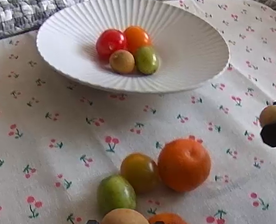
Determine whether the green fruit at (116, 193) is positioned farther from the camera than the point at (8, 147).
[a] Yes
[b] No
b
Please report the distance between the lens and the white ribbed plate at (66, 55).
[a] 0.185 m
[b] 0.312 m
b
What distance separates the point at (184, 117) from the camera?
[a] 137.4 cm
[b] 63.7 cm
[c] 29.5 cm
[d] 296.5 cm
c
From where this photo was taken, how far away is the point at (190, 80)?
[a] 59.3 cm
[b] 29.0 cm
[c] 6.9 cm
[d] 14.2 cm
b
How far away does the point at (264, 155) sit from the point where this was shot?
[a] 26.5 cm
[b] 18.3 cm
a
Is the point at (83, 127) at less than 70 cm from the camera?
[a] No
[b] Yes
b
